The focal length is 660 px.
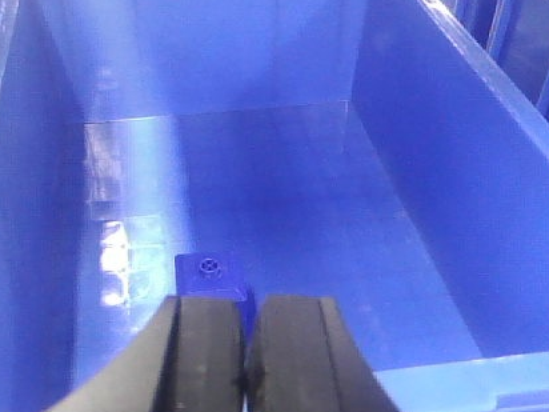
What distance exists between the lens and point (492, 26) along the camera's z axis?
2.212ft

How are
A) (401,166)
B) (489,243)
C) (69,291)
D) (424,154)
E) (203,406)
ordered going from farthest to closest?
(401,166) > (424,154) > (69,291) > (489,243) > (203,406)

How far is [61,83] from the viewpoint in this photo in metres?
0.634

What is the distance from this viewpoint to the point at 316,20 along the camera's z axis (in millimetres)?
650

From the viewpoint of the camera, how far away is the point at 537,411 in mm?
310

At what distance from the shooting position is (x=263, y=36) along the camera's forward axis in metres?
0.650

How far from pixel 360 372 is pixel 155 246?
468 mm

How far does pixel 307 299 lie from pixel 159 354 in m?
0.033

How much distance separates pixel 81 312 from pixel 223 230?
0.141m

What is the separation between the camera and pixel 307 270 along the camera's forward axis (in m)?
0.536

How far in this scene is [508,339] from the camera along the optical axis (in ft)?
1.468

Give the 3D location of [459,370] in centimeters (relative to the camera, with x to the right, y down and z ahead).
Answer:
(7.6, 6.8, 28.2)

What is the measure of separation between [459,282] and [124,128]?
0.364 metres

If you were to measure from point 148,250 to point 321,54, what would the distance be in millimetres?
279

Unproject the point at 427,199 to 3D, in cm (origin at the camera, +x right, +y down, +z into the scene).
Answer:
(12.4, -0.6, 54.8)

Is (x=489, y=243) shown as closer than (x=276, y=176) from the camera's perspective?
Yes

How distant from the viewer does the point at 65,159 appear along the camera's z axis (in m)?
0.625

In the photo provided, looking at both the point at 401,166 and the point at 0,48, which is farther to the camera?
the point at 401,166

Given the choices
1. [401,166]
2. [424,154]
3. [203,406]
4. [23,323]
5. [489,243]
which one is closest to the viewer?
[203,406]

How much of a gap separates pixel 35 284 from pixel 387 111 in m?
0.350

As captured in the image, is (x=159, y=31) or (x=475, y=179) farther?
(x=159, y=31)

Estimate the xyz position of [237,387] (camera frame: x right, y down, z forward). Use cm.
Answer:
(-0.5, 2.6, 9.6)

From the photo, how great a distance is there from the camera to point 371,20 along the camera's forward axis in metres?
0.637
